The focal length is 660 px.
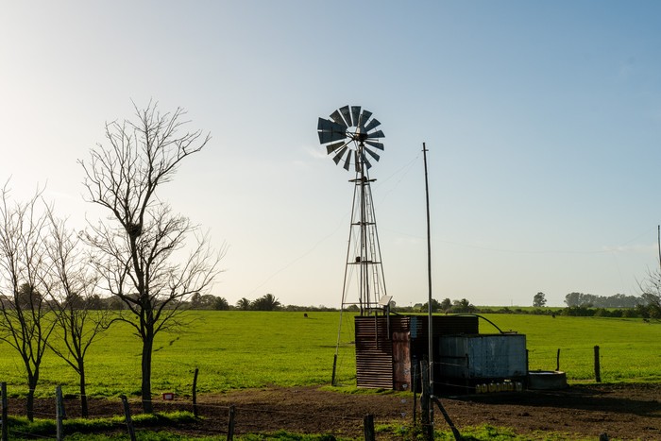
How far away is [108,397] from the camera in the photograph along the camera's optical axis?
1314 inches

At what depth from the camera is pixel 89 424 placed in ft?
69.8

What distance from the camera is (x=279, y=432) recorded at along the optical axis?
2075 centimetres

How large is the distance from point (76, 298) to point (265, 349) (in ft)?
139

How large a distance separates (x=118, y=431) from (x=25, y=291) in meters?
6.90

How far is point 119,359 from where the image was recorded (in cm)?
5612

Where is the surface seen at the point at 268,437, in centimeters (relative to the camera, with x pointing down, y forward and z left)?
(664, 2012, 189)

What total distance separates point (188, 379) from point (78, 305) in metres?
18.5

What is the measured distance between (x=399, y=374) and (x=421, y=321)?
2932 millimetres

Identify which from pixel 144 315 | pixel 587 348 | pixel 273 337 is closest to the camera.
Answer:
pixel 144 315

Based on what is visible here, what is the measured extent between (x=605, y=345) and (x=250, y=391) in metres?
52.1

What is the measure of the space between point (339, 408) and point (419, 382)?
21.5 feet

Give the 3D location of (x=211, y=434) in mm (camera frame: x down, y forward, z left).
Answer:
(6762, 20766, 3768)

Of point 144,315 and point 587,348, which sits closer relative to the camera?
point 144,315

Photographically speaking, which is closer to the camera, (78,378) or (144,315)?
(144,315)

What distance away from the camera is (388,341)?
114 ft

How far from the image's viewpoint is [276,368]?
4847 centimetres

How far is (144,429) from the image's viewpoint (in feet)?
70.6

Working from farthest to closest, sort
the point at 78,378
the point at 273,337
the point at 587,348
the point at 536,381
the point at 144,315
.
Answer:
the point at 273,337 > the point at 587,348 > the point at 78,378 > the point at 536,381 > the point at 144,315

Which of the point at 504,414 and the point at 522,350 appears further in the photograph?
the point at 522,350

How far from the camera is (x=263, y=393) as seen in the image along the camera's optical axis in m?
35.0

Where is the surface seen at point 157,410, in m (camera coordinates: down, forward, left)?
(7.58, 26.28, 6.92)

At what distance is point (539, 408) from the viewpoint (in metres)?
27.0
